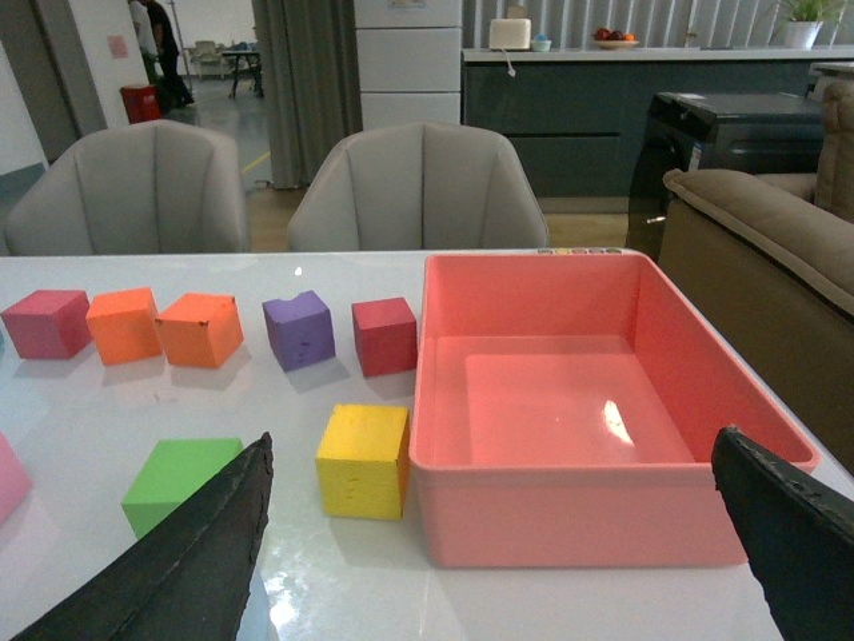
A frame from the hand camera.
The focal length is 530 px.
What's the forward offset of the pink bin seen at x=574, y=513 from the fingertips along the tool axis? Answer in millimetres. 153 millimetres
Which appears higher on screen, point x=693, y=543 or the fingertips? the fingertips
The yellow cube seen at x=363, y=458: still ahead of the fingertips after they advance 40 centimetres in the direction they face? no
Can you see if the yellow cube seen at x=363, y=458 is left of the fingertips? yes
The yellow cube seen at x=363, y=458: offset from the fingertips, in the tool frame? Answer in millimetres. 54 millimetres left, then 199 millimetres down, then 203 millimetres forward
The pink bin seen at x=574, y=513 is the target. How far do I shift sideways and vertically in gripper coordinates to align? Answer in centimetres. 8.3 centimetres right, then 19.7 centimetres down
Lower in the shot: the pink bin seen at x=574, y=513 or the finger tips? the pink bin seen at x=574, y=513
